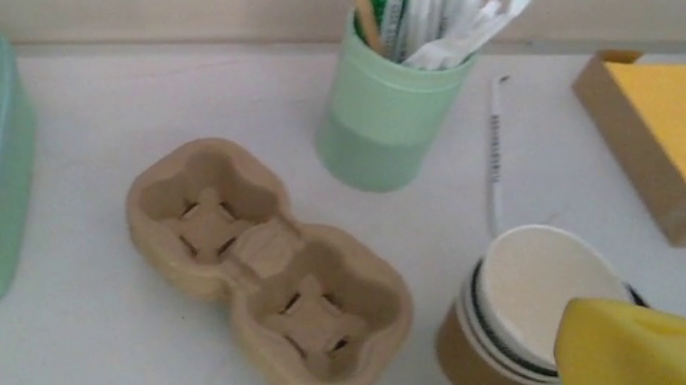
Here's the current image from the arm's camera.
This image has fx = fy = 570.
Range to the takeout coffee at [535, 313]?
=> It's about 0.402 m away.
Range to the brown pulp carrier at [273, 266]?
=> It's about 0.389 m away.
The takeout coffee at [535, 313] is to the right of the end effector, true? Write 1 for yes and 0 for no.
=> 1
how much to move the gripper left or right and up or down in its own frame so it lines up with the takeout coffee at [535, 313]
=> The alignment correction needed for the takeout coffee at [535, 313] in the gripper's own frame is 0.191 m to the right and 0.227 m down.
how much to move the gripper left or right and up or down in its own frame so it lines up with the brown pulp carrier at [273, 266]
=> Go 0.005 m to the right and 0.187 m down.
